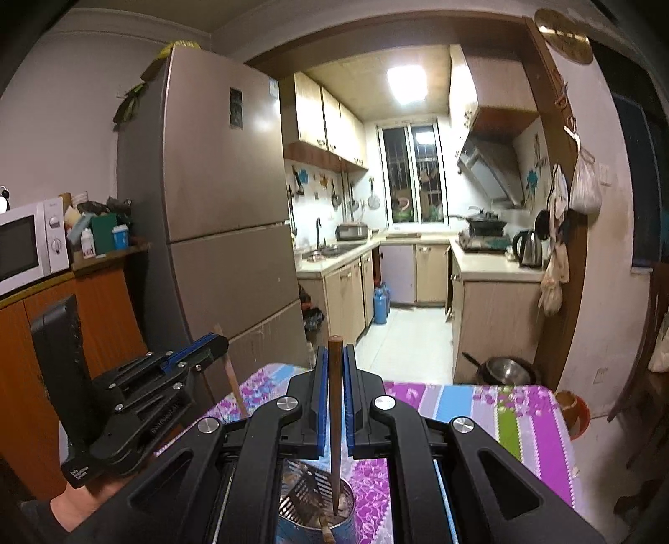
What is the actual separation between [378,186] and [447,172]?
0.904 m

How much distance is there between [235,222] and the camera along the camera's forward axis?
31.86 inches

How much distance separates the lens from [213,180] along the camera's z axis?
0.707 metres

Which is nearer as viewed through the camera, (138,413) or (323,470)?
(138,413)

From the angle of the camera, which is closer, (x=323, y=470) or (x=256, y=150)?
(x=323, y=470)

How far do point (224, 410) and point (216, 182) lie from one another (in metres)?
0.665

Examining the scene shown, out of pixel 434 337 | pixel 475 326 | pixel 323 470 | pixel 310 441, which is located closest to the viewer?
pixel 310 441

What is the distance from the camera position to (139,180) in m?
0.661

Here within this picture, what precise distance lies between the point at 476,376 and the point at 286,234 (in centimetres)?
123.3

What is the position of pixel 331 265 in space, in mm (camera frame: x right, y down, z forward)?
(-7, -127, 1670)

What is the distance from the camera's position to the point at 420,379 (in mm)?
1629

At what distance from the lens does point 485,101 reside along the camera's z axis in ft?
2.948

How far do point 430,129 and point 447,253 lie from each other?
5.371 ft

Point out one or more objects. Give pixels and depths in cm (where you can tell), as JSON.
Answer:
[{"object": "dark brown chopstick", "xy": [335, 419]}, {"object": "purple floral cloth", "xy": [481, 410], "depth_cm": 42.1}, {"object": "tall fridge", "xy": [218, 188], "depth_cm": 72.8}, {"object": "microwave", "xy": [25, 247]}, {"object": "metal bowl", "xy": [506, 370], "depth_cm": 111.5}]

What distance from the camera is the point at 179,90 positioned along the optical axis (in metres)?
0.515

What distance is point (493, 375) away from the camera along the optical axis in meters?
1.102

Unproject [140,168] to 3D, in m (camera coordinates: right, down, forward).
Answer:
(-0.671, -0.406, 0.645)

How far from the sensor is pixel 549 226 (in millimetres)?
839
